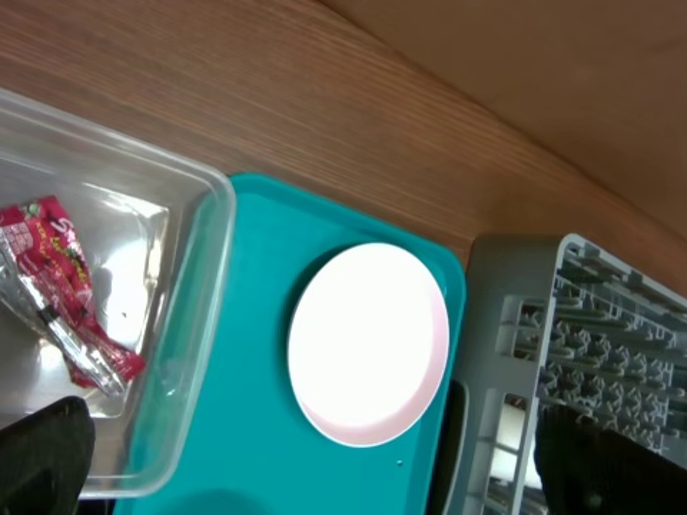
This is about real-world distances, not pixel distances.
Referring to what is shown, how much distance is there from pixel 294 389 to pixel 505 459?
0.219 meters

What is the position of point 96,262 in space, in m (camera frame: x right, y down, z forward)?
(-0.176, 0.004, 0.320)

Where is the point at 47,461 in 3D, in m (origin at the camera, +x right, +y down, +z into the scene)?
(-0.051, 0.035, 0.077)

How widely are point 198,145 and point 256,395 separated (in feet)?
0.704

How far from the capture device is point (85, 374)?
28.9 centimetres

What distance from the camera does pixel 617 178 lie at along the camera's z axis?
0.679 metres

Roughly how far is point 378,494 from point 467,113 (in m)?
0.429

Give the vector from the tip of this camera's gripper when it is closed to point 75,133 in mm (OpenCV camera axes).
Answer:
(-131, -97, 135)

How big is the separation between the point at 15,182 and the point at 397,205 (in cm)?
33.6

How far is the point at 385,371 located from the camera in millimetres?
471

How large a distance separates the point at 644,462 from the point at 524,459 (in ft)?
1.360

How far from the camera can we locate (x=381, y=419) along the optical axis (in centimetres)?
46.3

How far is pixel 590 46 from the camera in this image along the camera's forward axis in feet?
1.383

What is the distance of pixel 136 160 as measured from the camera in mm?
250

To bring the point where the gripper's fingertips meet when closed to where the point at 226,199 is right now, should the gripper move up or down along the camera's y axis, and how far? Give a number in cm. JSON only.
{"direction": "up", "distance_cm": 6.8}

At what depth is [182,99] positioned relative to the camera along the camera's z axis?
14.33 inches

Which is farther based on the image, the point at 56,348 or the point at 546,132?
the point at 546,132

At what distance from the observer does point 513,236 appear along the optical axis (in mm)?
528

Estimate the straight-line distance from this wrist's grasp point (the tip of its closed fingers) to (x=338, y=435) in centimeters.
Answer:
34.7

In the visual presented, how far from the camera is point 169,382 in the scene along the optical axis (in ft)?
0.971

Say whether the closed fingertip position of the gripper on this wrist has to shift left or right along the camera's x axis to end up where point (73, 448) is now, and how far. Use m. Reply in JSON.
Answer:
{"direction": "left", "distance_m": 0.045}

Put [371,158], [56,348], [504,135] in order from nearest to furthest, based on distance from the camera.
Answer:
[56,348]
[371,158]
[504,135]

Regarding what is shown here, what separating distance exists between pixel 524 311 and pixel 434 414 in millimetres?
143

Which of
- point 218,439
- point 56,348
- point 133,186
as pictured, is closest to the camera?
point 56,348

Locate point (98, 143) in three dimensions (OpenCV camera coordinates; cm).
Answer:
(-12.9, -6.0, 23.6)

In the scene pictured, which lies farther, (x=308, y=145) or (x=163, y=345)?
(x=308, y=145)

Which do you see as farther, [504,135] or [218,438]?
[504,135]
